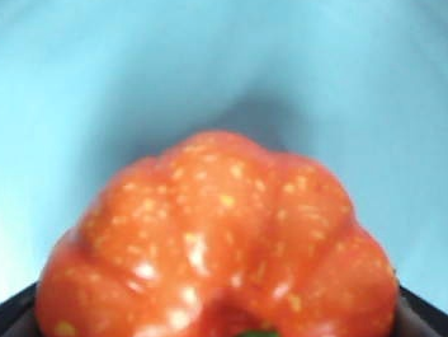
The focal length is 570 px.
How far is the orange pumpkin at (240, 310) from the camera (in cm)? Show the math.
Real size ≈ 6.8 cm
Endpoints: (36, 310), (394, 310)
Size in pixels = 394 - 36 = 358 px
Distance from the camera = focal length × real size / size in pixels = 570 × 6.8 / 358 = 10.8 cm
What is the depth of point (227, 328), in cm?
10.2
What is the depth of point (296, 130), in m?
0.161
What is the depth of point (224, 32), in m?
0.156
